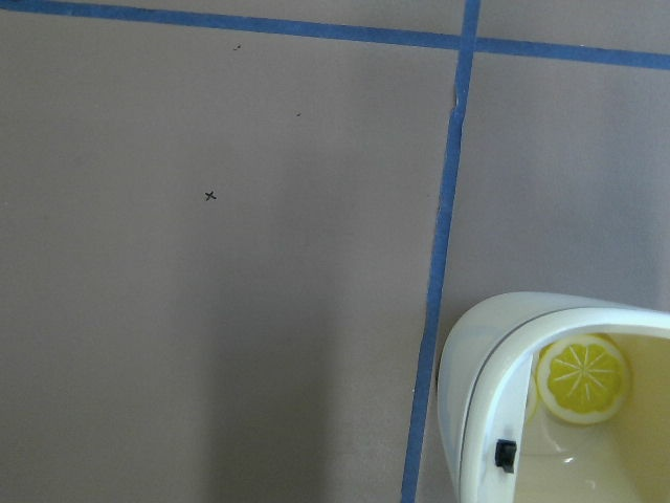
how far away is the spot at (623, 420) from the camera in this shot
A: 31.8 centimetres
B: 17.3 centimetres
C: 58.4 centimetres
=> A
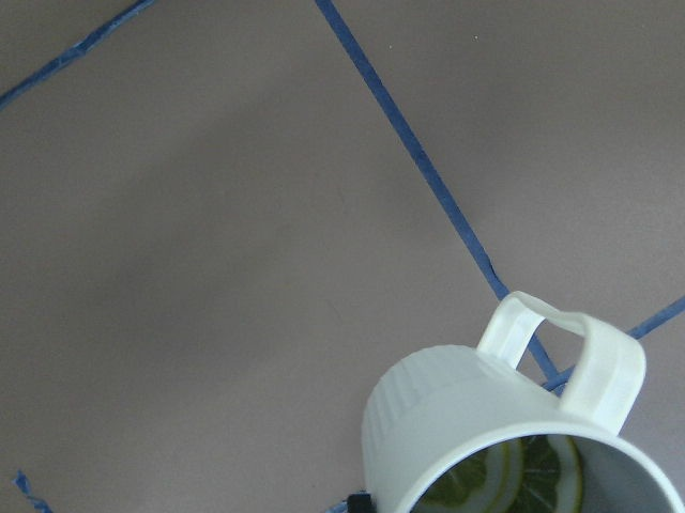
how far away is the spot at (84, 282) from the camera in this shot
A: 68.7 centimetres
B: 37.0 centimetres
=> B
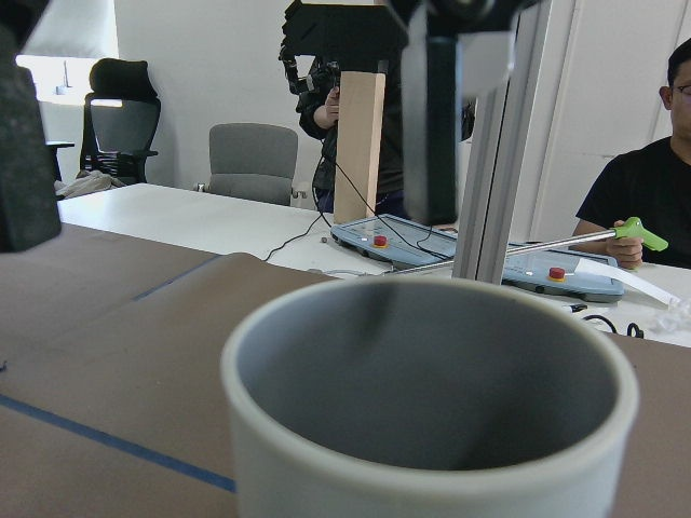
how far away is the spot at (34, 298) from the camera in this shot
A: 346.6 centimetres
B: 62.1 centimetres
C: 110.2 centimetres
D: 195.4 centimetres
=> B
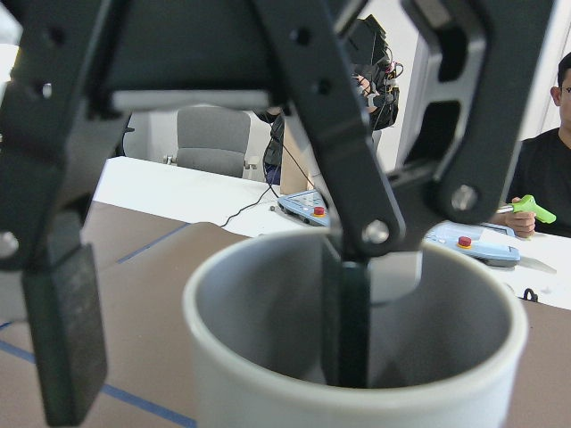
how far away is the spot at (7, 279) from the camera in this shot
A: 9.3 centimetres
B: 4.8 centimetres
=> A
